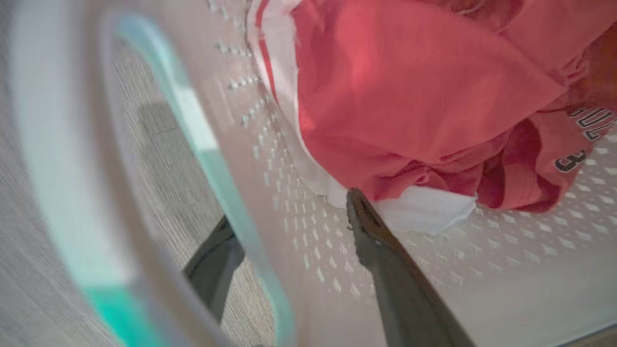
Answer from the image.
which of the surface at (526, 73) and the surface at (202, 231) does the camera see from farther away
surface at (202, 231)
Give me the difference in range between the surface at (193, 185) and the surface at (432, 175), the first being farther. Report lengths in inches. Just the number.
2.3
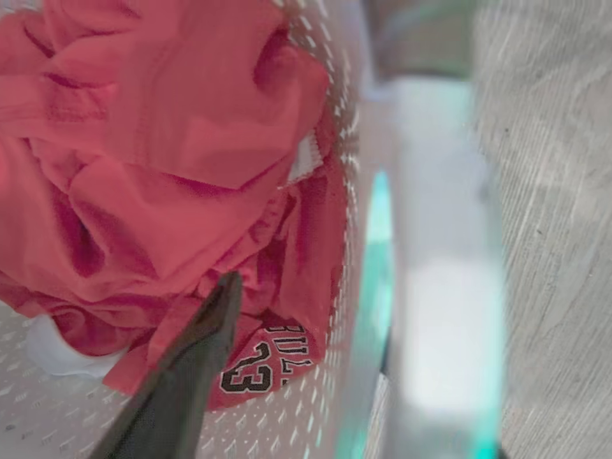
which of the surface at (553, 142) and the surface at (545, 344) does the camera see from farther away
surface at (545, 344)
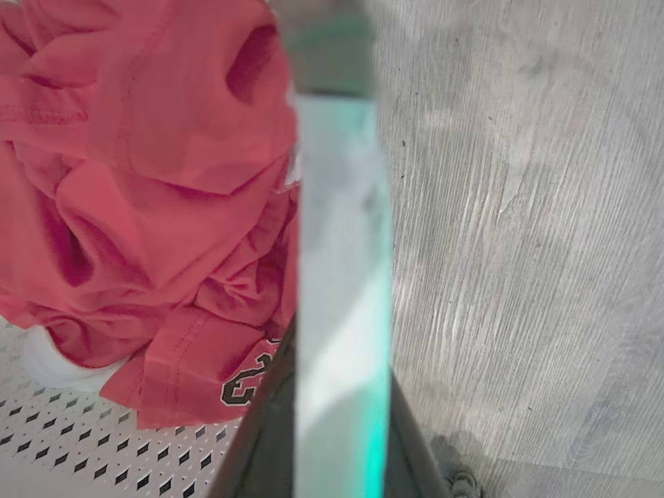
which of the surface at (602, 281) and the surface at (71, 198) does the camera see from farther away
surface at (602, 281)
